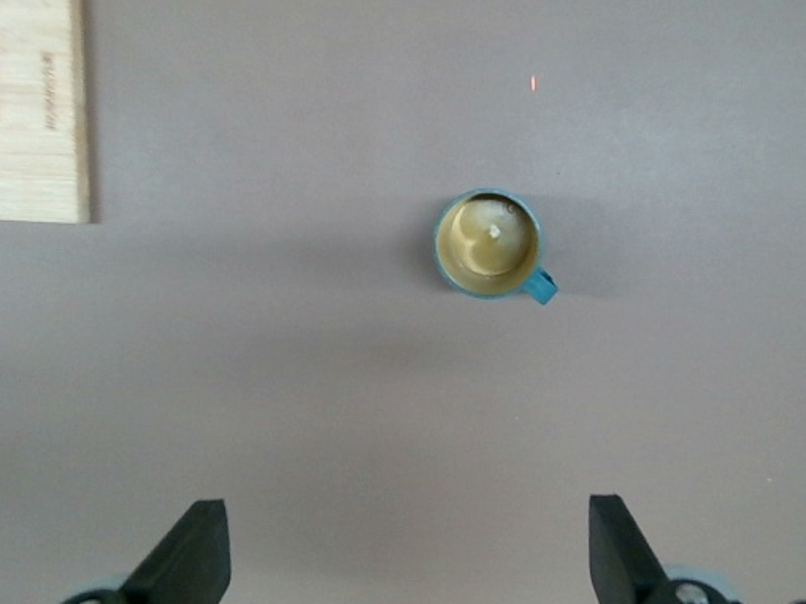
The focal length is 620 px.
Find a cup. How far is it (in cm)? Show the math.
Location: (491, 244)
Edges: (491, 297), (500, 193)
Size in the image = √((500 − 491)² + (297 − 193)²) = 104 px
Real size ≈ 9.1 cm
Depth = focal length × real size ÷ size in the image = 620 × 9.1 ÷ 104 = 54.2 cm
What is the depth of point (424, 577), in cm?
60.4
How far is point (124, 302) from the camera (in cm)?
59.6
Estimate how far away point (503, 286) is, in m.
0.518
